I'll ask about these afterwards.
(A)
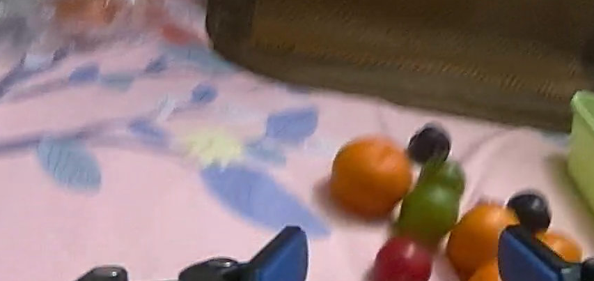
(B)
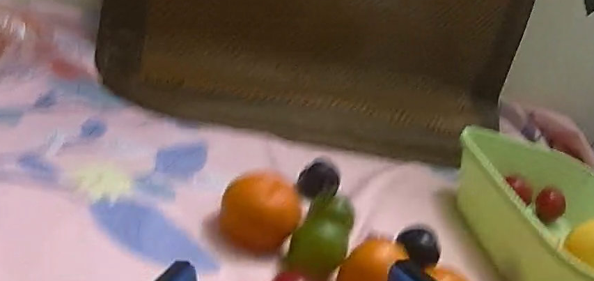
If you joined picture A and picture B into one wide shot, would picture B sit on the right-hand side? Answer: yes
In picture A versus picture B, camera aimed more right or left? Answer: left
